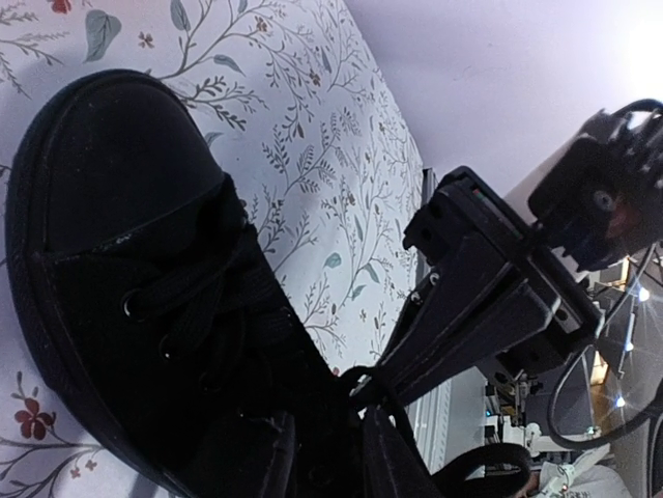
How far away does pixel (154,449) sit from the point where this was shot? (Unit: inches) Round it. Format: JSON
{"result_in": 3}
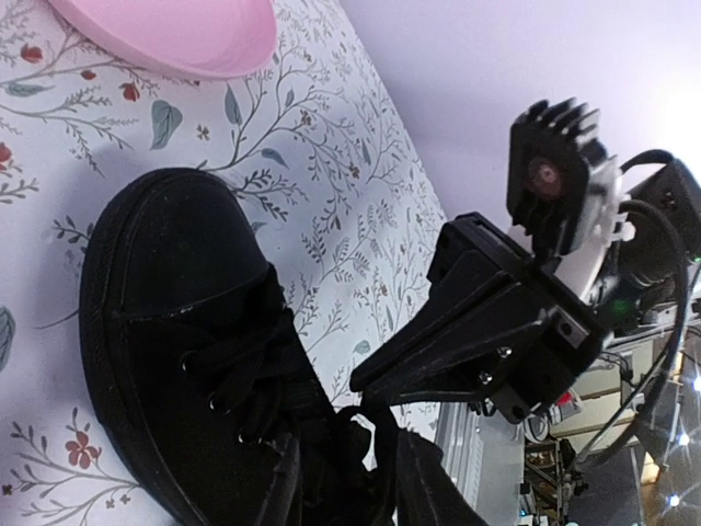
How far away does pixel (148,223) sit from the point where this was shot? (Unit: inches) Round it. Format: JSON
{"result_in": 4}
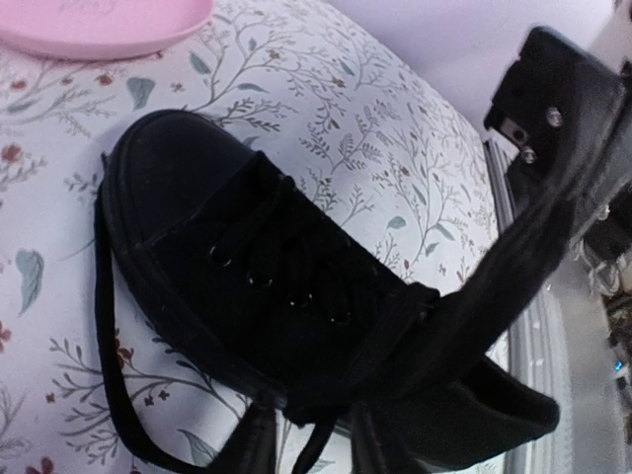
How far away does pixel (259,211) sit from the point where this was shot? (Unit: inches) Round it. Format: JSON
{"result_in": 5}
